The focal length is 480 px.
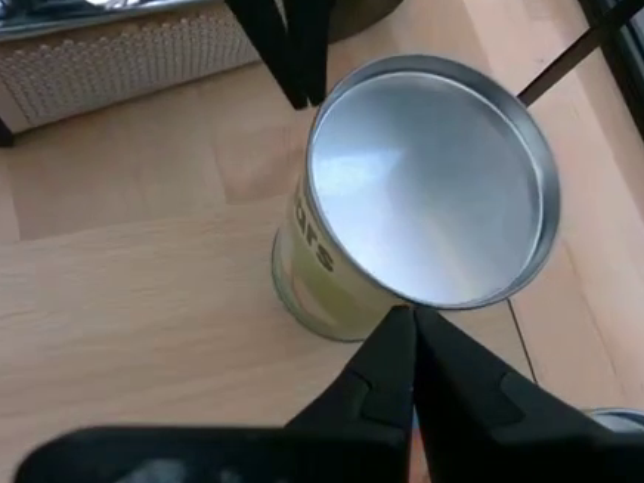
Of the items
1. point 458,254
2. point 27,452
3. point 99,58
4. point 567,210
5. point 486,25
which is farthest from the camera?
point 486,25

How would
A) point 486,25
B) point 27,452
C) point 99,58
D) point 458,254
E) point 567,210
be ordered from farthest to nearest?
point 486,25, point 567,210, point 99,58, point 27,452, point 458,254

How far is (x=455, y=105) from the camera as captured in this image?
0.435 ft

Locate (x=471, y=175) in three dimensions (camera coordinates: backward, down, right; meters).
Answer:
(-0.128, -0.018, 0.041)

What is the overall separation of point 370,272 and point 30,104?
18.4 cm

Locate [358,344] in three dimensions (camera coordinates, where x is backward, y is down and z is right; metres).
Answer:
(-0.202, 0.044, 0.016)

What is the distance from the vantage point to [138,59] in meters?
0.227

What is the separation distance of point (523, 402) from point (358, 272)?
63mm

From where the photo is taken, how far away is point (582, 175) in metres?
0.305

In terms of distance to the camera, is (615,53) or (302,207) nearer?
(302,207)

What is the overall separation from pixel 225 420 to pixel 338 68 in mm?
206

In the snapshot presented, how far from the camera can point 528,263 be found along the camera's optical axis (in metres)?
0.122

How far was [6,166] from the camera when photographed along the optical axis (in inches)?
9.41

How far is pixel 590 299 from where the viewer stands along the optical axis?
281mm

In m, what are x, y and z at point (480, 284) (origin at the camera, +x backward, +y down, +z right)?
(-0.119, 0.011, 0.041)

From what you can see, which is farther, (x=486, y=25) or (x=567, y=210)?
(x=486, y=25)

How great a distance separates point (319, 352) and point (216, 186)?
0.355 feet

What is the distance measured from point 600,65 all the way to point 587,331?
19.8cm

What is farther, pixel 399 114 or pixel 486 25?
pixel 486 25

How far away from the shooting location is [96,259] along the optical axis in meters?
0.193

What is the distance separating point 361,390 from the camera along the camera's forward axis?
0.064 m

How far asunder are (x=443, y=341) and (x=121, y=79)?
0.214 m

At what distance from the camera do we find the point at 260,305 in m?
0.199
